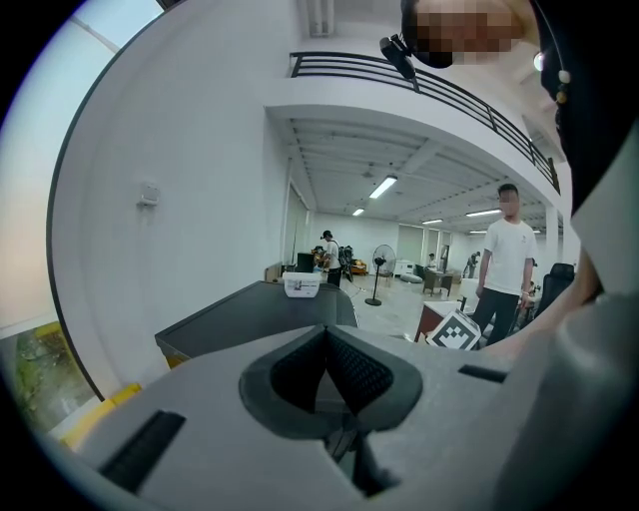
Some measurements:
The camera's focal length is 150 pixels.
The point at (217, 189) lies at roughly seventy-nine centimetres from the camera.
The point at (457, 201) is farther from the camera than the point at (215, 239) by two hundred seventeen centimetres.
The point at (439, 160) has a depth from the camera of one hundred seventy-nine centimetres.
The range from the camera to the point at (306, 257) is three hundred thirty-six centimetres.
